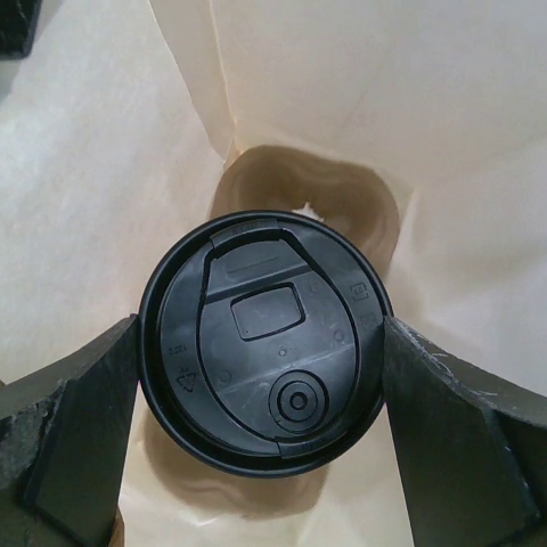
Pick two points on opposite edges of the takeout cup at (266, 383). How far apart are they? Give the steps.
Actual span ≈ 8.2 cm
Opposite edges: (266, 211), (266, 476)
Span in pixels = 476 − 211 = 265 px
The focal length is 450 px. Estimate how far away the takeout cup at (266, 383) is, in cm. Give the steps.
Distance = focal length × actual span ÷ span in pixels = 450 × 8.2 ÷ 265 = 13.9 cm
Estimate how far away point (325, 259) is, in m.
0.145
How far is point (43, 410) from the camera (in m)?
0.077
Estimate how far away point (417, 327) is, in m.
0.272
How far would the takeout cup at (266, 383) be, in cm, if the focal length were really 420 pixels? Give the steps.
Distance = focal length × actual span ÷ span in pixels = 420 × 8.2 ÷ 265 = 13.0 cm
